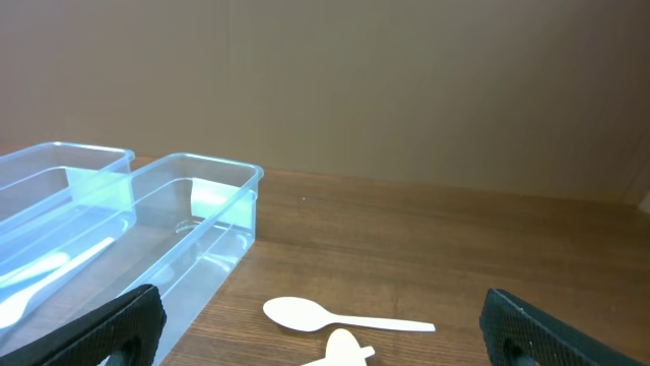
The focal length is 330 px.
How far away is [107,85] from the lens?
0.593 metres

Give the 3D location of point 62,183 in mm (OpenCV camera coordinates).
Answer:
(-346, 2, 435)

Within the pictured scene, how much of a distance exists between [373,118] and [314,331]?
38.7 cm

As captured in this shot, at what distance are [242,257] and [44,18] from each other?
54.0 centimetres

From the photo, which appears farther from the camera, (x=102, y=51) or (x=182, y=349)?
(x=102, y=51)

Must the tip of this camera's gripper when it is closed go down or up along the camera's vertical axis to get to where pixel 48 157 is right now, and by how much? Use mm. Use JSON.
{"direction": "up", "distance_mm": 66}

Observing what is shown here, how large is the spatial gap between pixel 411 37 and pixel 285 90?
0.223 metres

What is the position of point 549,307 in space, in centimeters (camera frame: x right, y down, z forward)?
(25.2, 13.9, 36.1)

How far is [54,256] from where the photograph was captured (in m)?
0.338

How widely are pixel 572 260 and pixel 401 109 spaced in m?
0.335

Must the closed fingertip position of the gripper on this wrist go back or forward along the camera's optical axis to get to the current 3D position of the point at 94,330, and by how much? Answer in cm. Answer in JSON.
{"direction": "back", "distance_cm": 2.7}

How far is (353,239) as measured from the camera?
1.478ft

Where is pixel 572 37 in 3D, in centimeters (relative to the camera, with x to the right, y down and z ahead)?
(38.5, -22.2, 50.2)

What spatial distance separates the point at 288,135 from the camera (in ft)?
2.006

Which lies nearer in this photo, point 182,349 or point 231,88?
point 182,349

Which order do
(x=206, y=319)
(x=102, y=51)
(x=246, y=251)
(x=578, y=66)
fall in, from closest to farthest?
(x=206, y=319) < (x=246, y=251) < (x=578, y=66) < (x=102, y=51)

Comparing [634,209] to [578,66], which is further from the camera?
[634,209]

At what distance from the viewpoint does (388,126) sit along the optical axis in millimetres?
589

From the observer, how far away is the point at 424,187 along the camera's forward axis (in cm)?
62.2

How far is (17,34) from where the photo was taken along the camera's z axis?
1.845 feet

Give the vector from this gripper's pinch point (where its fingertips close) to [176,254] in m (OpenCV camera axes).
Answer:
(-0.105, 0.018, 0.142)

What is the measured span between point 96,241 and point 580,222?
71.2cm

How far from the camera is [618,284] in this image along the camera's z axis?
40.7 centimetres

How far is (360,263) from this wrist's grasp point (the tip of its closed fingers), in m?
0.319

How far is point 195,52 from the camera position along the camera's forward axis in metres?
0.553

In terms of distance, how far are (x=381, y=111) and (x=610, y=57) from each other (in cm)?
36.1

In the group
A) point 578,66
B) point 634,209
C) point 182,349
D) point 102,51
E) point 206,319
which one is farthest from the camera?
point 634,209
